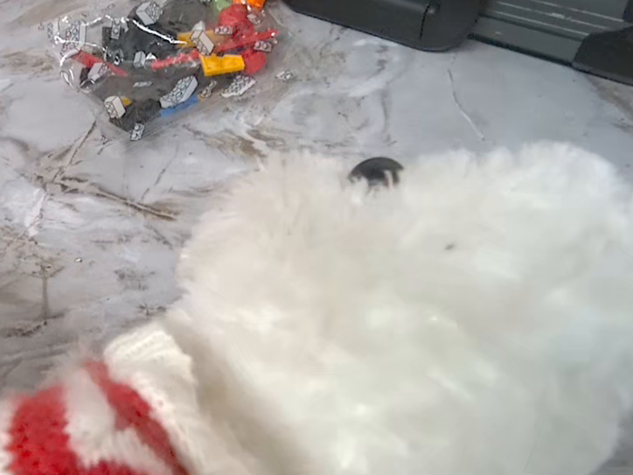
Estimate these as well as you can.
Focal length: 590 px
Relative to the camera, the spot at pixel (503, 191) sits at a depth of 14.8 cm.
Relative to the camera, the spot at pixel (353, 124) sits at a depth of 34.8 cm.
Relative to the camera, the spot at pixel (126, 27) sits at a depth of 35.7 cm.
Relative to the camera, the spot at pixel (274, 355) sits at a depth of 13.1 cm.
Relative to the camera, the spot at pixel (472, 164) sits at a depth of 15.5 cm.
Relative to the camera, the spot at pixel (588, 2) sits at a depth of 34.1 cm.
